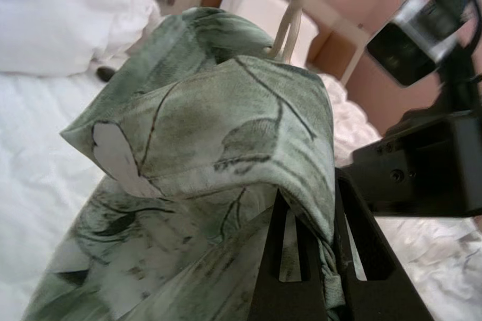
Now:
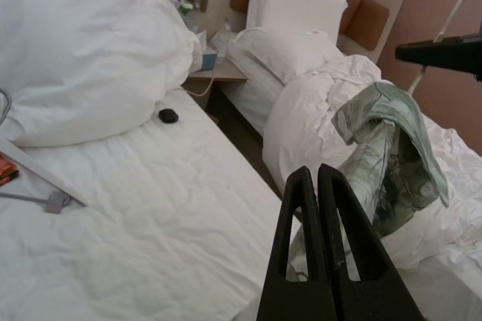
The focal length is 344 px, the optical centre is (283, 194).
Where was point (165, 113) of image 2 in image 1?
[105, 72]
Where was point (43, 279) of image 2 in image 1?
out of view
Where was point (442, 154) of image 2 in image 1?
hidden
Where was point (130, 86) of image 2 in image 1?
[62, 16]
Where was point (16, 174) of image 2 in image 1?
out of view
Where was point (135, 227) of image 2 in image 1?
[28, 172]
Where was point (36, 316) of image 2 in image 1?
out of view
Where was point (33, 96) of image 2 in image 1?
out of view
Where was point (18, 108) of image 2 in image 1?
out of view
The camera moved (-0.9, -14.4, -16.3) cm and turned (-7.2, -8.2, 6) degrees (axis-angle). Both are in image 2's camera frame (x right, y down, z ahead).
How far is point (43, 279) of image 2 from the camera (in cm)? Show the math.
In image 1: out of view, so can't triangulate
Depth ≈ 61.8 cm
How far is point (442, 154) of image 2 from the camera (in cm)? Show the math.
In image 1: hidden, so can't triangulate
Depth ≈ 144.9 cm
